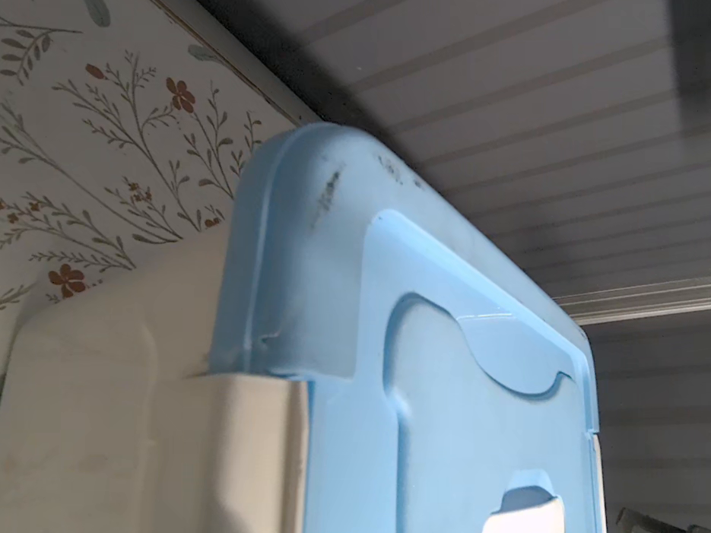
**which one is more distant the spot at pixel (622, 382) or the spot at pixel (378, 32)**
the spot at pixel (622, 382)

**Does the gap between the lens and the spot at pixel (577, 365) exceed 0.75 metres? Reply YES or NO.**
NO

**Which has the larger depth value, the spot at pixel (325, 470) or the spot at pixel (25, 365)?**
the spot at pixel (25, 365)

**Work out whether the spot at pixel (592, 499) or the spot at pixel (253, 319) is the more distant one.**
the spot at pixel (592, 499)

